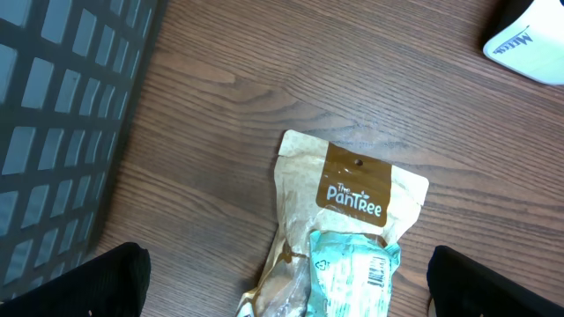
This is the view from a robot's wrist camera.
which is nearer, point [239, 217] or point [32, 17]

Point [32, 17]

Quick one: point [541, 192] nearer the lens than point [460, 297]? Yes or no?

No

Find which of point [166, 291] and the brown snack bag at [348, 207] lies farther from the camera.

Point [166, 291]

Give me the range from the camera to point [73, 258]. Use cm. Roughly is fine.

24cm

